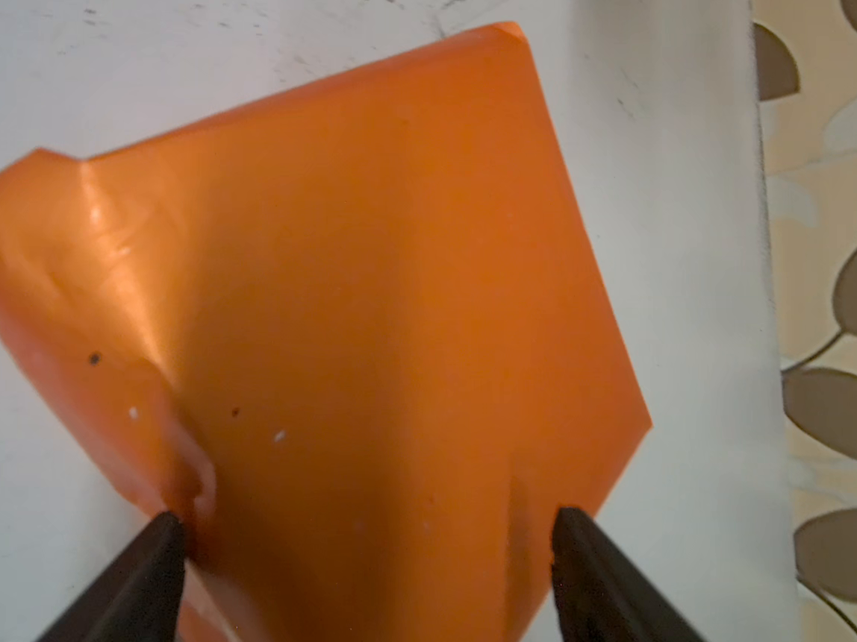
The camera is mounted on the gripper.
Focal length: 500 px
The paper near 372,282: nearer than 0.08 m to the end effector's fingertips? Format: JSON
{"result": true}
